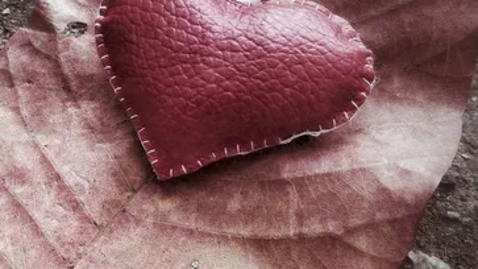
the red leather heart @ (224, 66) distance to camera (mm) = 232
